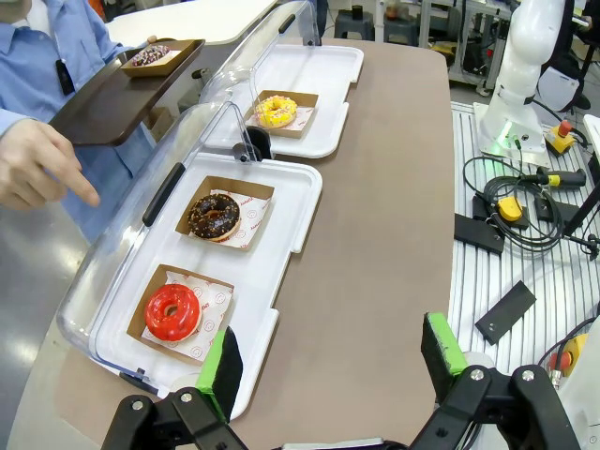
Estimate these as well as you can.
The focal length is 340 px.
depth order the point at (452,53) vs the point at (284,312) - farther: the point at (452,53)
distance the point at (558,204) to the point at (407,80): 51.3 centimetres
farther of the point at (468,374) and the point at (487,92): the point at (487,92)
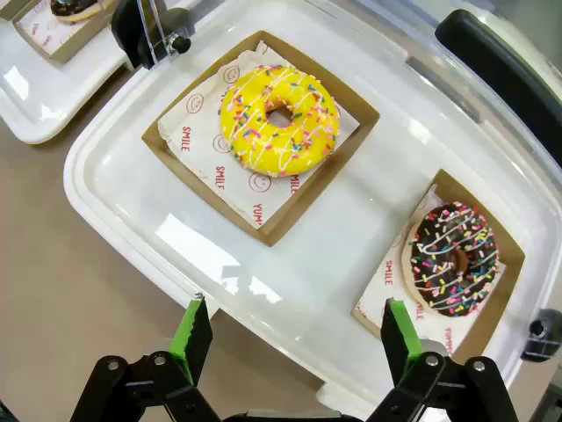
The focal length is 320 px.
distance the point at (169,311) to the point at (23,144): 22.9 centimetres
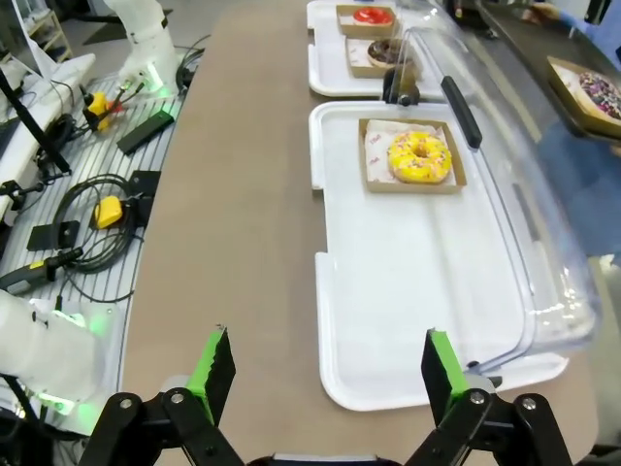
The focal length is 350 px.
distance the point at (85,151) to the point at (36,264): 35.6 centimetres
